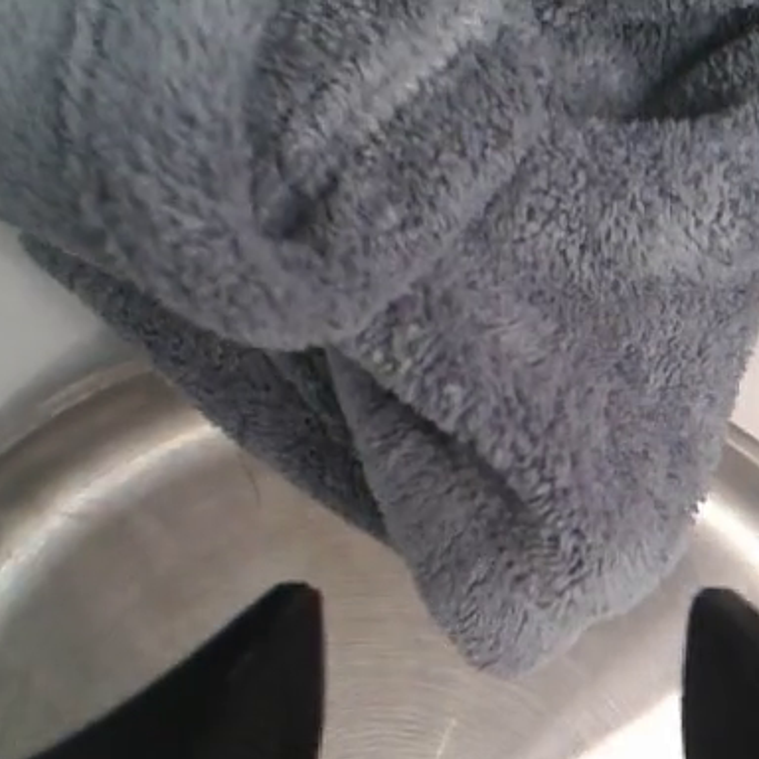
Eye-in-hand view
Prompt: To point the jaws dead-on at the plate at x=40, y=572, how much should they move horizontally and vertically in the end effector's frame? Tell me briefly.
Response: Go 0.101 meters left and 0.032 meters down.

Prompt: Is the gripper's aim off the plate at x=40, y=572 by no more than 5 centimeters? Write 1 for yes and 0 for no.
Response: 0

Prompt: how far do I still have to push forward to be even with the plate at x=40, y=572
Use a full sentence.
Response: Along the tool axis, the plate at x=40, y=572 sits beyond the tool tip by 0.095 meters.

